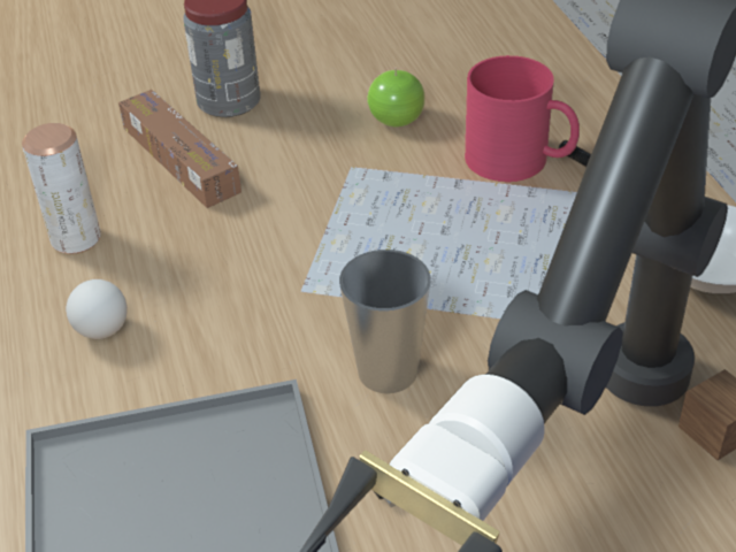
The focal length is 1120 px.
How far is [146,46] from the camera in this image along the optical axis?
1.478m

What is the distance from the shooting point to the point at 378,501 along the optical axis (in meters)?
0.921

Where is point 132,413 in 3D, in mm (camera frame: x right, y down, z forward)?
(-207, 121, 982)

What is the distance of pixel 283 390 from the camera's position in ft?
3.297

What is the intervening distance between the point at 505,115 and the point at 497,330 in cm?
49.8

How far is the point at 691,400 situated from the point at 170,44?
0.862 metres

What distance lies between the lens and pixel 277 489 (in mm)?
930

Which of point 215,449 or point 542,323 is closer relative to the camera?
point 542,323

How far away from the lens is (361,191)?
1.230 m

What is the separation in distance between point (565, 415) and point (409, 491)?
38.6 cm

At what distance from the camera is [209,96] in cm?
132.2

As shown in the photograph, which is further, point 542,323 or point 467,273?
point 467,273

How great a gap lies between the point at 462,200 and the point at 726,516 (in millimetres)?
453

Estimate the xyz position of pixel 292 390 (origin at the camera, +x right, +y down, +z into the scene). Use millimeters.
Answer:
(-68, 103, 1008)

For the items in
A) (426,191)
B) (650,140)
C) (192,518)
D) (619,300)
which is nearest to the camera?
(650,140)

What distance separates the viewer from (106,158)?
4.243ft

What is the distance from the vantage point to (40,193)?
1115 millimetres
